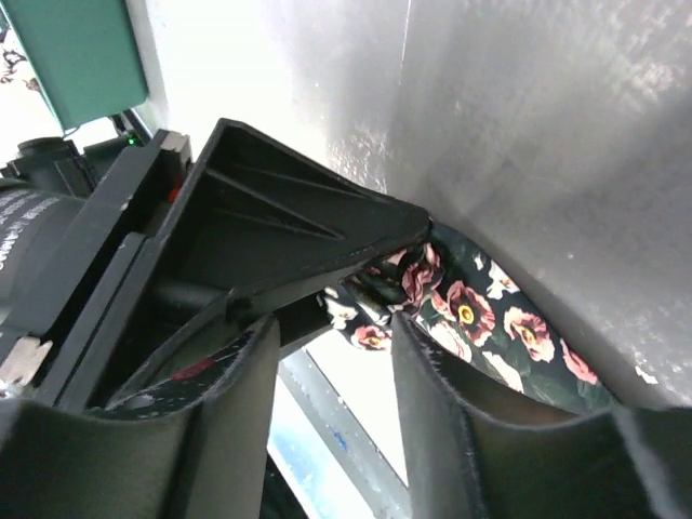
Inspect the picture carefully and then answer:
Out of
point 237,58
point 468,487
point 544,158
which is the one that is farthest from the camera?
point 237,58

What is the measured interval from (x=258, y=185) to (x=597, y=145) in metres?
0.099

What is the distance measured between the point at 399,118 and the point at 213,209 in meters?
0.071

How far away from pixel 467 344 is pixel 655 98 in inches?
3.83

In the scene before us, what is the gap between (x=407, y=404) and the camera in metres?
0.115

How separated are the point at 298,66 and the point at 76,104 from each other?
0.949ft

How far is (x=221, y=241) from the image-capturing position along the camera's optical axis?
0.129 metres

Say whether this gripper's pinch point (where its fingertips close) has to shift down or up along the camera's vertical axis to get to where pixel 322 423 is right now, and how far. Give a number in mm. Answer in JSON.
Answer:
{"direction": "down", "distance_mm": 132}

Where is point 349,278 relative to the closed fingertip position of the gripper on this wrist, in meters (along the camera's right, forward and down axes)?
(0.005, 0.002, -0.015)

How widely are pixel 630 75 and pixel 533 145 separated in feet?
0.091

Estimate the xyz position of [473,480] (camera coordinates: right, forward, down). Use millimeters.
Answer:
(18, 61, 32)

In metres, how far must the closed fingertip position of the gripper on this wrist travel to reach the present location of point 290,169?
0.055

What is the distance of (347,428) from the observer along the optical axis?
35.5cm

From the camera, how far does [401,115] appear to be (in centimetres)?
14.8

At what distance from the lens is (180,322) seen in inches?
4.18

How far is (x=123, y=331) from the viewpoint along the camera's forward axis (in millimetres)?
92

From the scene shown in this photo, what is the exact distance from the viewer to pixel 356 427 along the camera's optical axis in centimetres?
34.0

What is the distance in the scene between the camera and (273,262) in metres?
0.128

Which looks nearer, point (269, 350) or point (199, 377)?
point (199, 377)

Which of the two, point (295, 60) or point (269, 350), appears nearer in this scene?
point (269, 350)

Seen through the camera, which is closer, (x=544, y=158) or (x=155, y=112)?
(x=544, y=158)

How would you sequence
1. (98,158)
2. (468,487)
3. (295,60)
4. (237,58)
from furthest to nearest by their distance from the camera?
(98,158), (237,58), (295,60), (468,487)

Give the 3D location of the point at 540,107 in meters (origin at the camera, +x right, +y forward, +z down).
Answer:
(0.050, 0.107, -0.040)

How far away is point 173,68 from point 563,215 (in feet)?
1.021

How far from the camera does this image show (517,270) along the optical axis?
0.136m

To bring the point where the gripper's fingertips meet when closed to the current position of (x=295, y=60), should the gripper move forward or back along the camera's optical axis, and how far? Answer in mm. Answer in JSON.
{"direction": "forward", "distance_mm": 36}

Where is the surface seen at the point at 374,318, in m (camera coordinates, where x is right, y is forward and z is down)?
(0.010, 0.153, 0.020)
